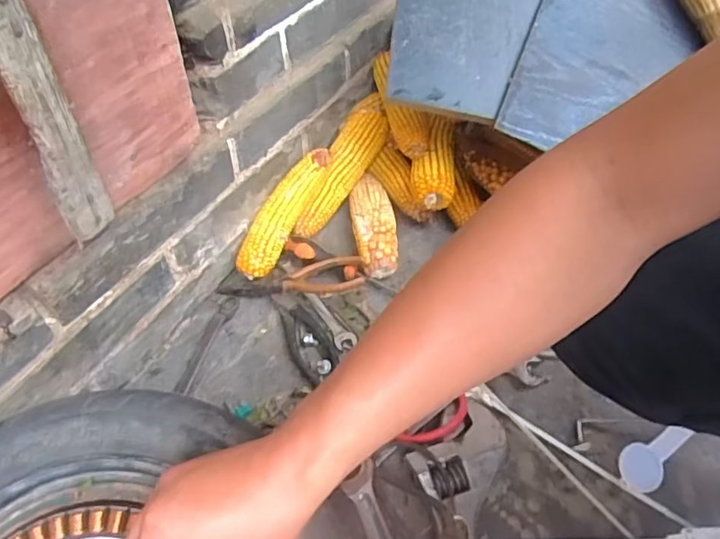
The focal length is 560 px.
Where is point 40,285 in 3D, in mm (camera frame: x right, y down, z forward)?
(-272, 13, 481)

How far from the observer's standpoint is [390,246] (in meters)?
0.700

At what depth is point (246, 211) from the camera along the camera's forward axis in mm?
689

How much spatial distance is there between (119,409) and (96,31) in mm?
292

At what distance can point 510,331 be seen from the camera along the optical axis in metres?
0.318

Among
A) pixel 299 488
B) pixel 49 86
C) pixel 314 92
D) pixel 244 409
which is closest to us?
pixel 299 488

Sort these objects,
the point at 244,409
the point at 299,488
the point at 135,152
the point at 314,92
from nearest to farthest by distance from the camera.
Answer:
the point at 299,488 → the point at 135,152 → the point at 244,409 → the point at 314,92

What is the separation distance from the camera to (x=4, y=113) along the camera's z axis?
399 millimetres

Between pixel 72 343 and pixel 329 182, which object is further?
pixel 329 182

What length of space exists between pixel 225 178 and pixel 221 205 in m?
0.033

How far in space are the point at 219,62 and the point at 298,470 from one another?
16.75 inches

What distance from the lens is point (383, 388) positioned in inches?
12.56

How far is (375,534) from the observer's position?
508mm

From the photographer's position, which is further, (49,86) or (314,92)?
(314,92)

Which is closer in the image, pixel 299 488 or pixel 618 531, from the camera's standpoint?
pixel 299 488

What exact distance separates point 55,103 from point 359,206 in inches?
15.76

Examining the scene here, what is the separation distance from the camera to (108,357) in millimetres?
579

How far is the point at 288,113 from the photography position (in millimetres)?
687

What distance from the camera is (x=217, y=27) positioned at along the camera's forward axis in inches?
21.23

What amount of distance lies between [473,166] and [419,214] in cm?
9.5

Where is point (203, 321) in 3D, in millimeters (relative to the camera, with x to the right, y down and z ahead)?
(-185, 60, 675)

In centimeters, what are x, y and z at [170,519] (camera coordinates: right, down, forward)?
(-10.4, 13.6, 32.1)
